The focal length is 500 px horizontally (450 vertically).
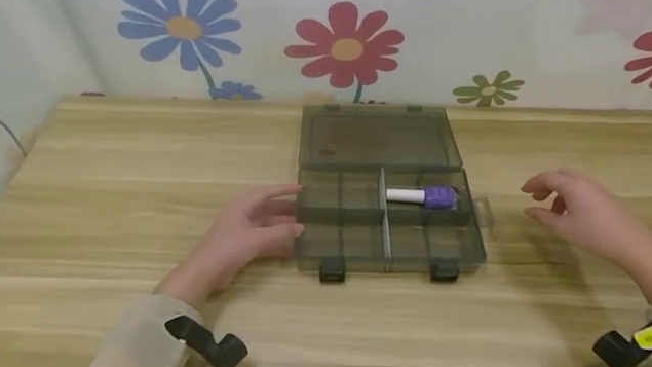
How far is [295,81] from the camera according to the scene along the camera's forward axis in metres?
0.683

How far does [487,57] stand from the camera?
639 millimetres

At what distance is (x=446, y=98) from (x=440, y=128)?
6.5 centimetres

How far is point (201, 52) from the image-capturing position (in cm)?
64.5

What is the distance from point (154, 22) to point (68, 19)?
11.2 centimetres

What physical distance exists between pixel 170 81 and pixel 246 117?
0.123 metres

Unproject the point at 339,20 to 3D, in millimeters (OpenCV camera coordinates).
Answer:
(16, -220, 593)

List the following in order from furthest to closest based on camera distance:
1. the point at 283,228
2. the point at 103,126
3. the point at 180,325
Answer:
the point at 103,126 > the point at 283,228 > the point at 180,325

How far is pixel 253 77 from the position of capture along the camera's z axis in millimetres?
683

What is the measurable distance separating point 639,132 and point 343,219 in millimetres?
425

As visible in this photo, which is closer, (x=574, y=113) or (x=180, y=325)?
(x=180, y=325)

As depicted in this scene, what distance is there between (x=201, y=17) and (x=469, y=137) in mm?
379

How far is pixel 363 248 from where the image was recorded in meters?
0.579

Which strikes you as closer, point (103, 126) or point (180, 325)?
point (180, 325)

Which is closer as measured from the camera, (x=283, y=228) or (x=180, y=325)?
(x=180, y=325)

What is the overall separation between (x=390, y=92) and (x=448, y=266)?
0.955ft

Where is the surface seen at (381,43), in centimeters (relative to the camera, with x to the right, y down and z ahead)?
(7.0, -19.4, 61.7)

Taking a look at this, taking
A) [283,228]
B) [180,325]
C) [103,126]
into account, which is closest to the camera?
[180,325]

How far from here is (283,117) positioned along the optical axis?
71.1 centimetres

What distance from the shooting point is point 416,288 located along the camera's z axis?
0.550 metres

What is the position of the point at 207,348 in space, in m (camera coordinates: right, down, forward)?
(-0.101, 0.153, 0.453)

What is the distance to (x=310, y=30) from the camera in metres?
0.602

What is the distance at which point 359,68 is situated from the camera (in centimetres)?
66.2
